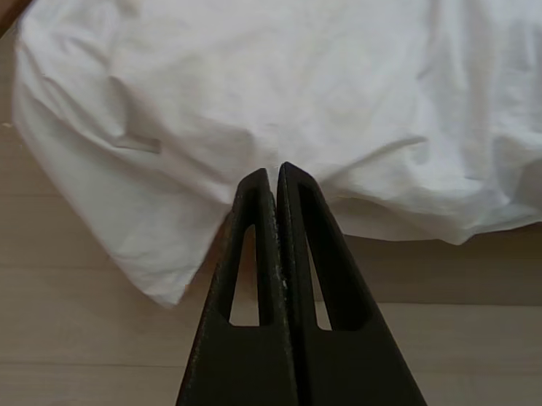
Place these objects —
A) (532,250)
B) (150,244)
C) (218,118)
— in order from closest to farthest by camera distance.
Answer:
(218,118), (150,244), (532,250)

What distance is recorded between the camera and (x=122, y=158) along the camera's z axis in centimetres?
48.3

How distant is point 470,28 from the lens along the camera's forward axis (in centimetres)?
44.0

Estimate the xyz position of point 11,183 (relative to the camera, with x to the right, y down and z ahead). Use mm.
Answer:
(-592, -44, 1039)

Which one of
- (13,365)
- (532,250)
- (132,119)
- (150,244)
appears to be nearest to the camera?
(132,119)

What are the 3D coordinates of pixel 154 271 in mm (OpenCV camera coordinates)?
(-145, 85, 578)

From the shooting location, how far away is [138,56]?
0.413 meters

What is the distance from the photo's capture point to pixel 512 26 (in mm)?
435

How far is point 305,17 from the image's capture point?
0.429 metres

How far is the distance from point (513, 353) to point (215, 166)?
2.187ft

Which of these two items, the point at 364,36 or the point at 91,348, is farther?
the point at 91,348

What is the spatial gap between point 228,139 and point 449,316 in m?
0.632

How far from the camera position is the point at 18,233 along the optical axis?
941 millimetres

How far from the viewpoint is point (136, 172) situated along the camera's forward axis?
51.1 centimetres

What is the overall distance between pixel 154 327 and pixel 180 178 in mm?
431

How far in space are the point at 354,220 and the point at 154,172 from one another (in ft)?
0.759

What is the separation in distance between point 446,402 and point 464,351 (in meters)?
0.102

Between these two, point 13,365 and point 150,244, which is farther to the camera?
point 13,365

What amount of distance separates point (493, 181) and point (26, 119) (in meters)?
0.459

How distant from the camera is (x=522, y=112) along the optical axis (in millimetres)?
452

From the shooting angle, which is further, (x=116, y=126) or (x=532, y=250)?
(x=532, y=250)

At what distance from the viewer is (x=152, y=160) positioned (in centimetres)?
48.8

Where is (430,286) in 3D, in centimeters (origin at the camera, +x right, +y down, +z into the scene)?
(29.3, 15.4, 90.7)
